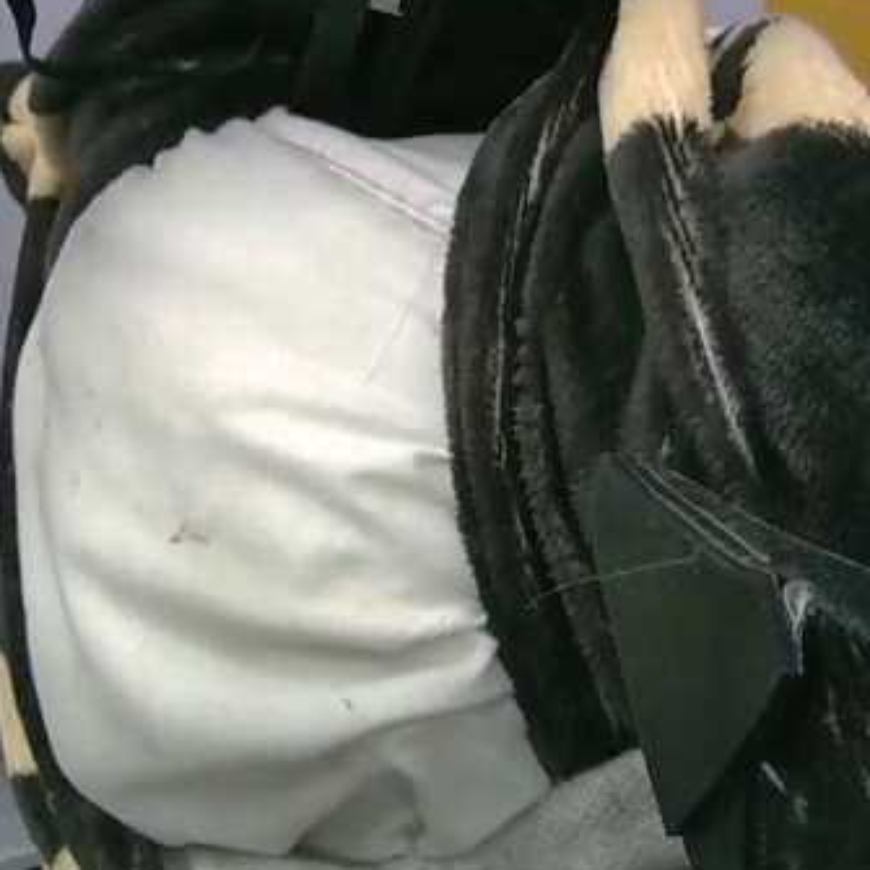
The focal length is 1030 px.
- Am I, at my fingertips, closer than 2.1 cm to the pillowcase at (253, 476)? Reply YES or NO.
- NO
